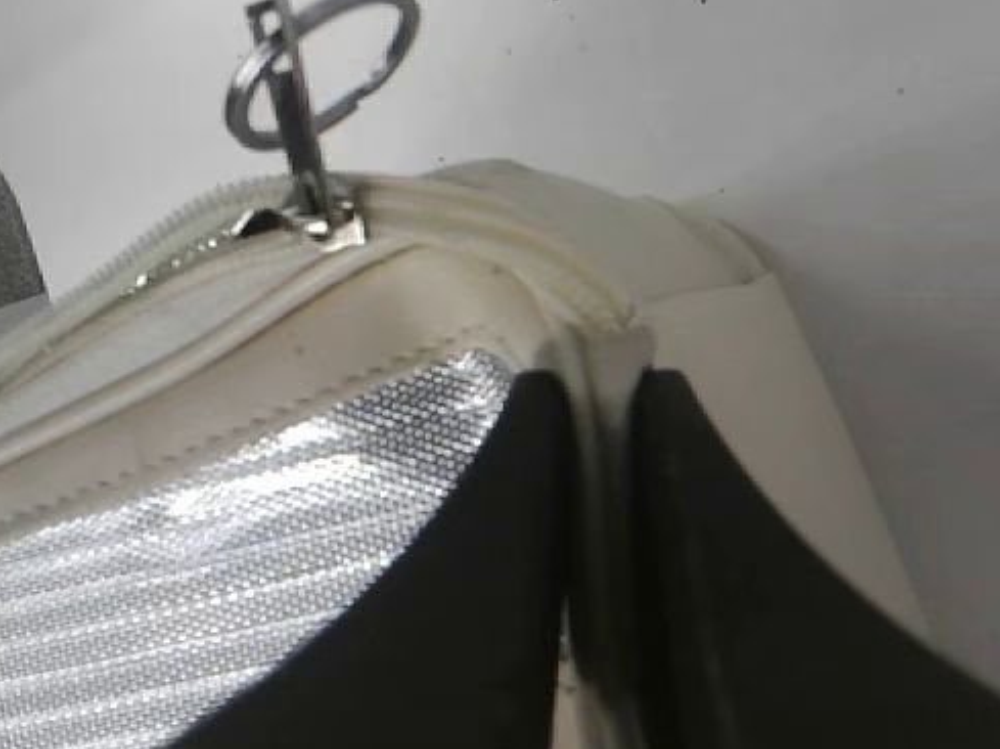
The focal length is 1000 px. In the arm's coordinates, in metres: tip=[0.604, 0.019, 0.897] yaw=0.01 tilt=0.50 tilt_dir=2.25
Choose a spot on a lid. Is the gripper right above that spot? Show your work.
Lid: pixel (606, 410)
Spot straight below the gripper: (756, 334)
Offset right in the image ≈ 0.003 m
Offset up in the image ≈ 0.008 m (measured parallel to the ground, though from here the point appears below the landing spot)
Image right, in the arm's axes = (cos(yaw), sin(yaw)) = (cos(0.01), sin(0.01)) = (1.000, 0.010)
Image up, in the arm's axes = (-sin(yaw), cos(yaw)) = (-0.010, 1.000)
Move = offset right × image right + offset up × image up = 0.003 × (1.000, 0.010) + 0.008 × (-0.010, 1.000) = (0.003, 0.008) m
Target = tip + move = (0.604, 0.019) + (0.003, 0.008) = (0.607, 0.027) m
Distance to move = √(0.003² + 0.008²) = 0.009 m
Lined up (within 0.02 m)? 0.009 < 0.02, so yes
